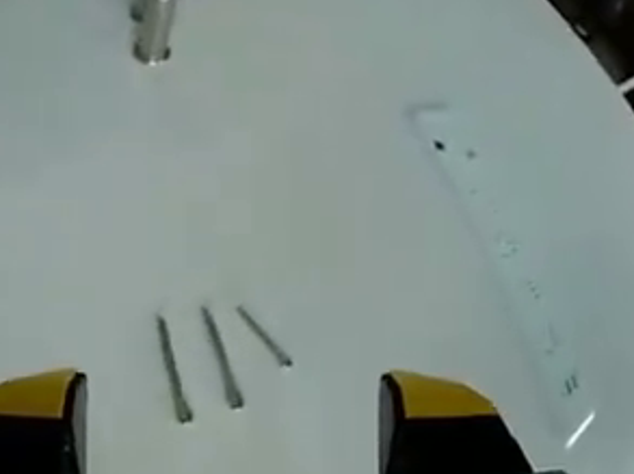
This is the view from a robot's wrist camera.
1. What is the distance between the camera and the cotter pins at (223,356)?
217 millimeters.
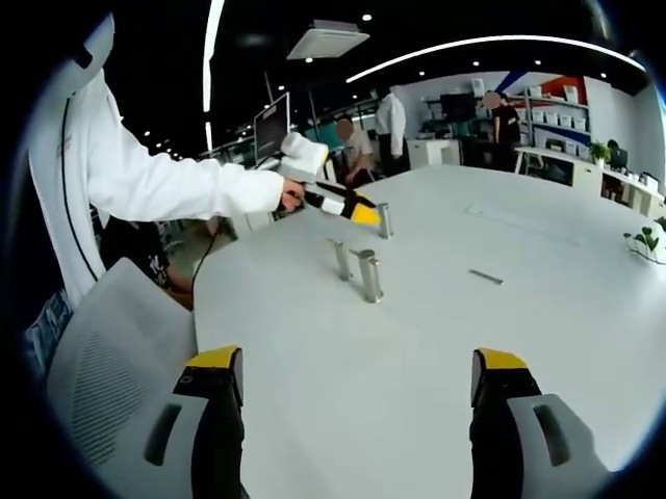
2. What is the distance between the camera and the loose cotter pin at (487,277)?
257 millimeters.
